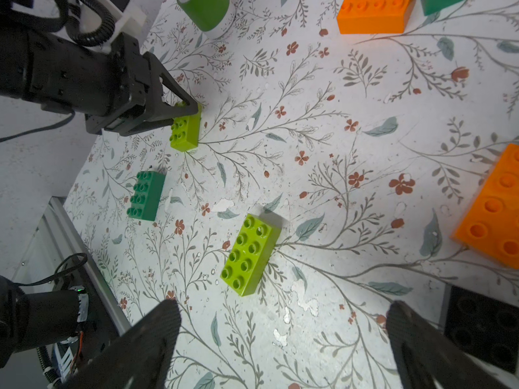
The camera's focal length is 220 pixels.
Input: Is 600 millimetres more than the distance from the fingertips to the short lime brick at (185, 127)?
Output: Yes
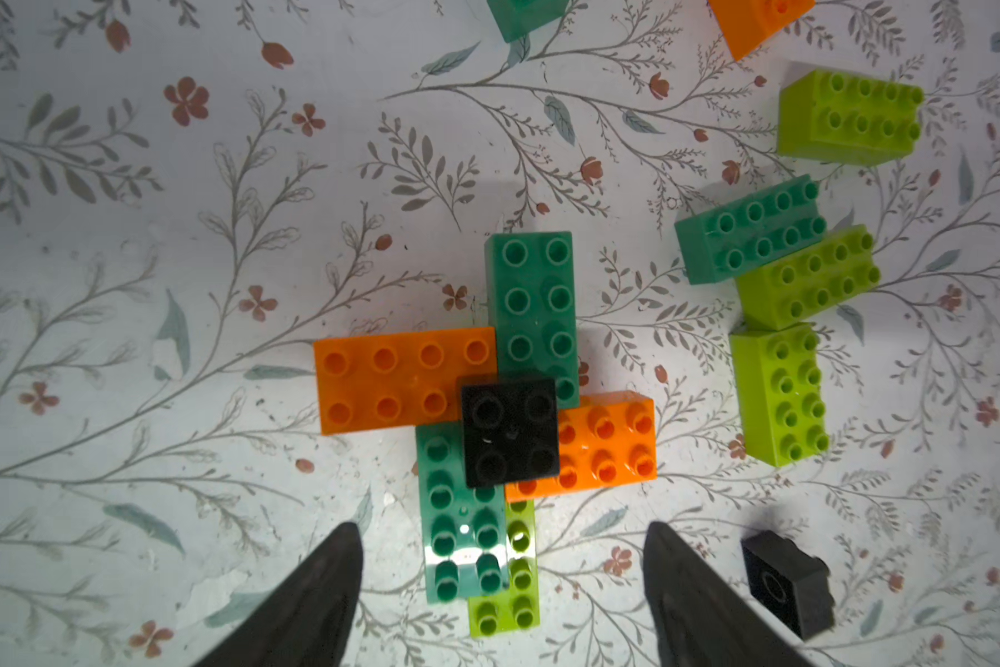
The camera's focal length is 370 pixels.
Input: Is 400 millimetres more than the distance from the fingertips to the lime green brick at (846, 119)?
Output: Yes
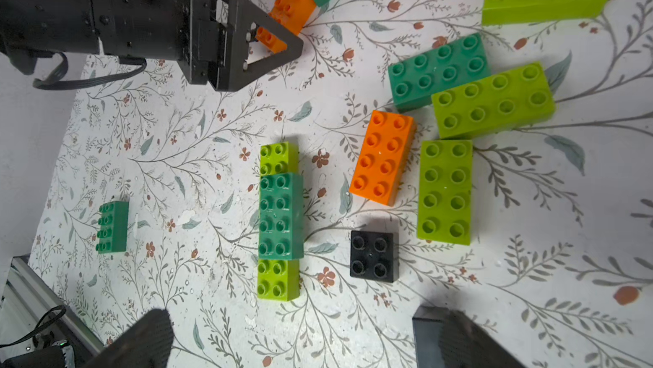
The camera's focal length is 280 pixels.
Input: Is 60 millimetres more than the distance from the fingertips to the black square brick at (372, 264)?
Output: No
